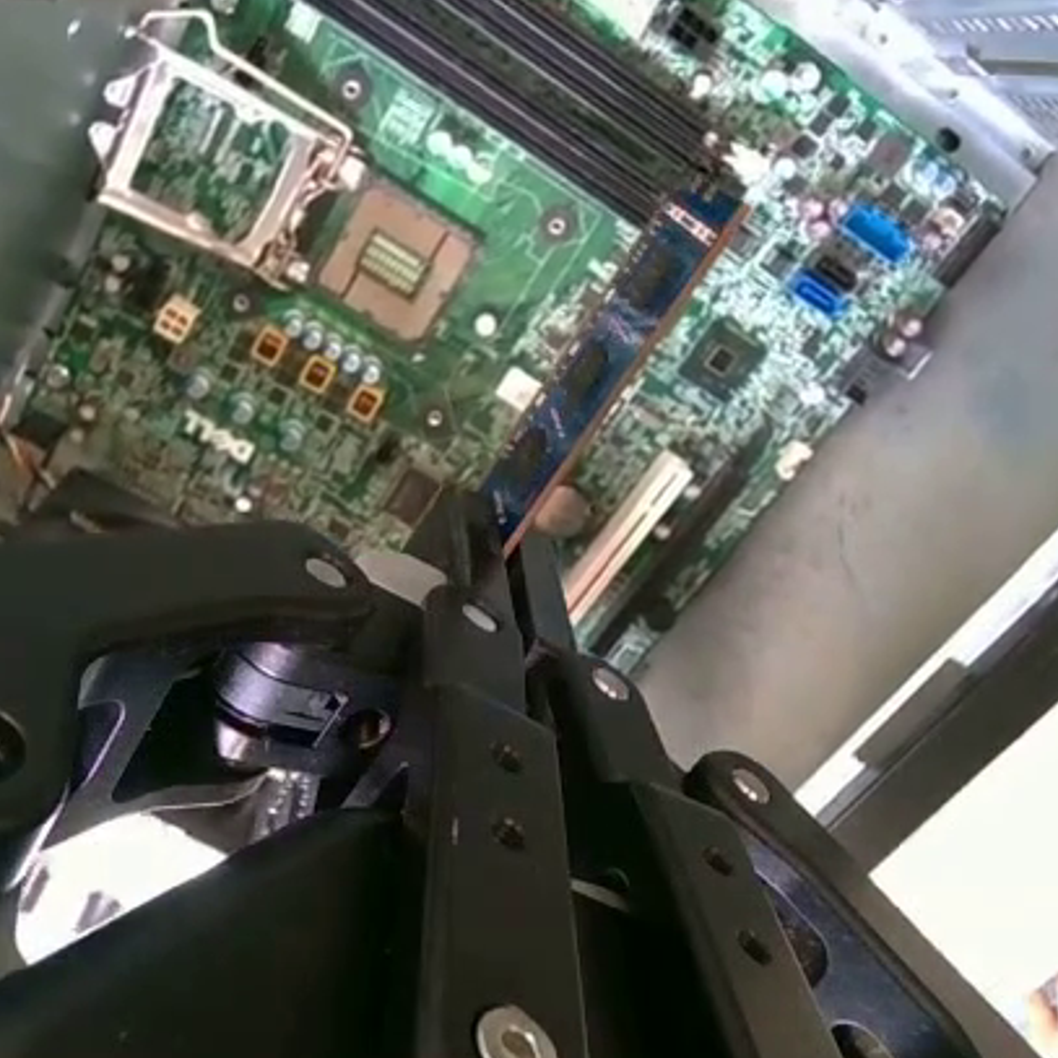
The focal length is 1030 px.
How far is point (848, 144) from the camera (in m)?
0.31
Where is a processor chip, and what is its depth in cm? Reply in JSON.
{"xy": [399, 258], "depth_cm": 33.1}
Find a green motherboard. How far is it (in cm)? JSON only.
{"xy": [341, 388], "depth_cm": 35.3}
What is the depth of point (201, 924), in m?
0.07
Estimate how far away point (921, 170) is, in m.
0.31
